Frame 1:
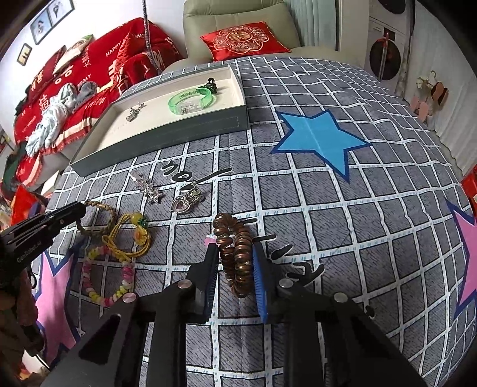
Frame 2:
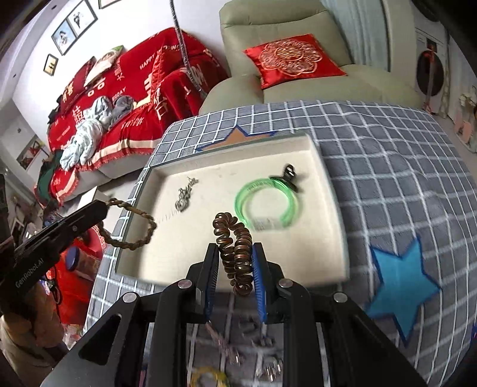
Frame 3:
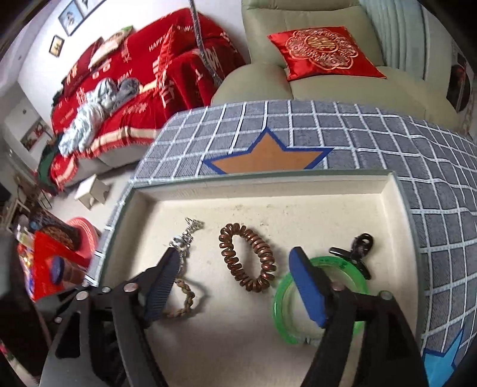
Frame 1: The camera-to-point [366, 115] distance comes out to 20.9 centimetres.
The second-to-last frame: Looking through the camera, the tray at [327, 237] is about 18.9 centimetres away.
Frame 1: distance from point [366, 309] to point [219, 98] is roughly 33.8 centimetres
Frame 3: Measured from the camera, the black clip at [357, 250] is 11.3 centimetres away.
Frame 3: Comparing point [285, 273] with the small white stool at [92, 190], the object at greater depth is the small white stool at [92, 190].
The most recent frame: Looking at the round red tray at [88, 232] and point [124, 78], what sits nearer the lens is the round red tray at [88, 232].
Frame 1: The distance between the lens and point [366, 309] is 9.6 centimetres.
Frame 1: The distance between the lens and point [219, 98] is 27.3 centimetres.
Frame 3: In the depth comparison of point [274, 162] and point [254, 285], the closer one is point [254, 285].
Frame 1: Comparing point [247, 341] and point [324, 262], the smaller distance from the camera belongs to point [247, 341].
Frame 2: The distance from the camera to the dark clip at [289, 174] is 23.5 centimetres.
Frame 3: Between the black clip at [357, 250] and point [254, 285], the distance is 8.5 centimetres.
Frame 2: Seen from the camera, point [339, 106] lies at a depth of 31.2 centimetres.
